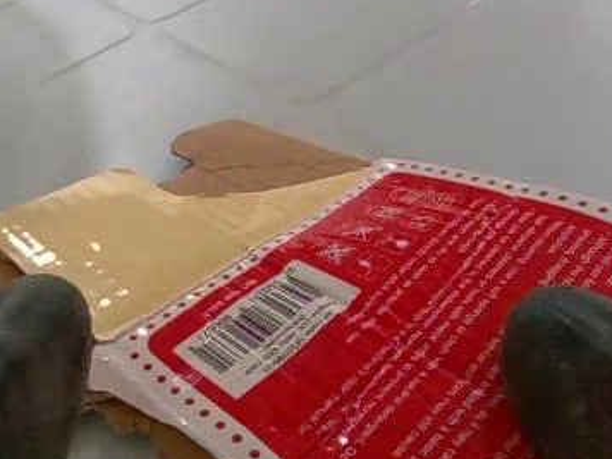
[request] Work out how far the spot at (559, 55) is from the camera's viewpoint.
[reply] 19.2 centimetres
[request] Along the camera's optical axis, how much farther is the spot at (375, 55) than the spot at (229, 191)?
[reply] 4.5 centimetres
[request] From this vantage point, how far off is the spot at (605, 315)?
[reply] 9.2 centimetres
